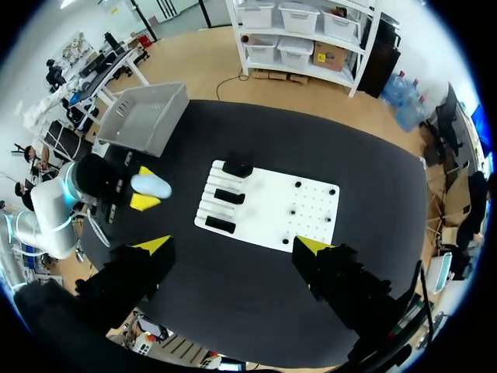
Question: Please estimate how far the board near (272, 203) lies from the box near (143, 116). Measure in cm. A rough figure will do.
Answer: About 55 cm apart.

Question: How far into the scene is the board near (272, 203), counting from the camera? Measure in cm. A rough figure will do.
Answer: That's 33 cm.

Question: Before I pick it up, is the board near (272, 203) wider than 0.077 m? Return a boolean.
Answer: true

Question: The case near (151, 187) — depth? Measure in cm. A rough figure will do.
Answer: Approximately 19 cm.

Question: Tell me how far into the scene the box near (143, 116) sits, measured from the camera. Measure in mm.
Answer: The camera is 512 mm from the box near (143, 116).

